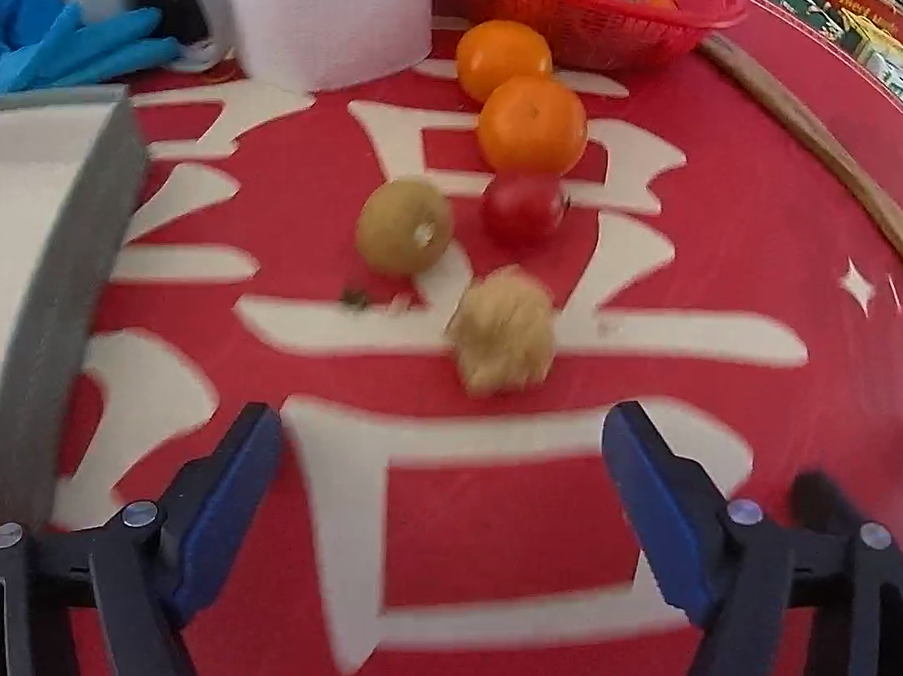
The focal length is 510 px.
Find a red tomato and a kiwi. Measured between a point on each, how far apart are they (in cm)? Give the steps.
Red tomato: pixel (524, 208), depth ≈ 14.2 cm
Kiwi: pixel (404, 226), depth ≈ 12.8 cm
Offset in the image plane ≈ 3.4 cm
Depth offset = 14.2 − 12.8 = 1.4 cm
Distance = √(offset in the image plane² + depth offset²) = √(3.4² + 1.4²) = 3.7 cm
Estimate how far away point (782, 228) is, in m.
0.175
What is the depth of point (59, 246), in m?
0.106
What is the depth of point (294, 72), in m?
0.177
